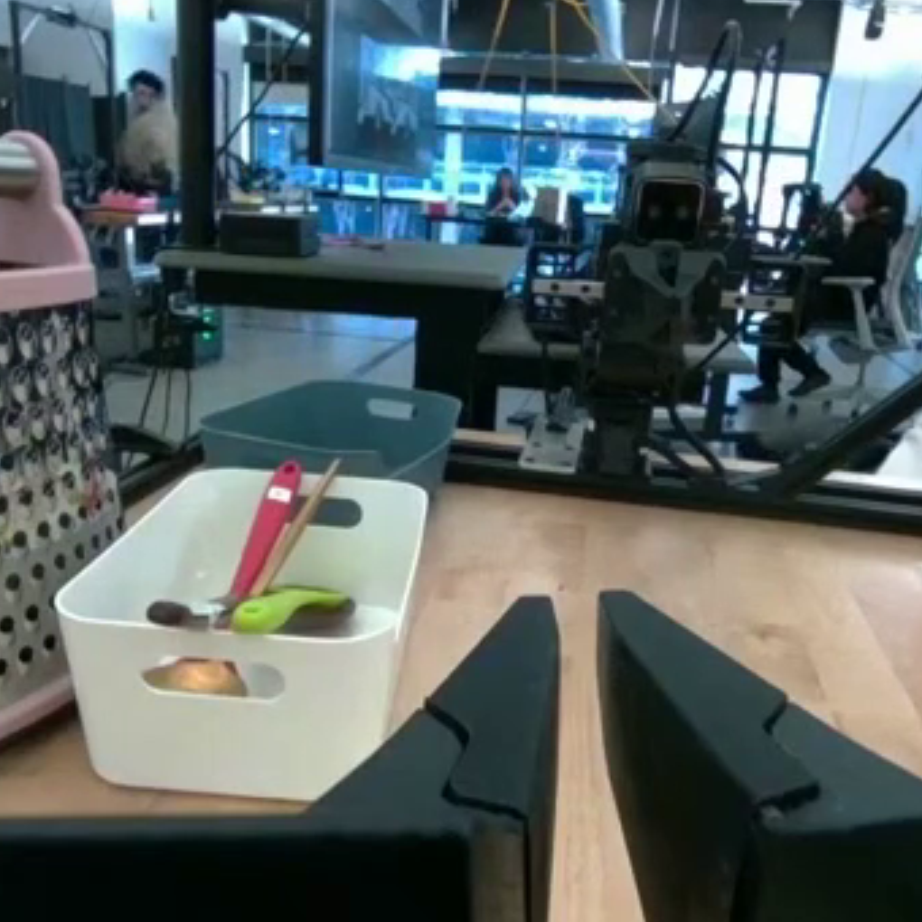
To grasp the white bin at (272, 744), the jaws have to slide left.
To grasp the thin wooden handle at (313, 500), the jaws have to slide left.
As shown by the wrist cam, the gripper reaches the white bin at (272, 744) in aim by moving down.
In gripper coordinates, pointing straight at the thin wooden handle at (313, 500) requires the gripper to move down.
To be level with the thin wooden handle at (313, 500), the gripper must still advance 14.1 in.
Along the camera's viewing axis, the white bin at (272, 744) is 14.0 in out.
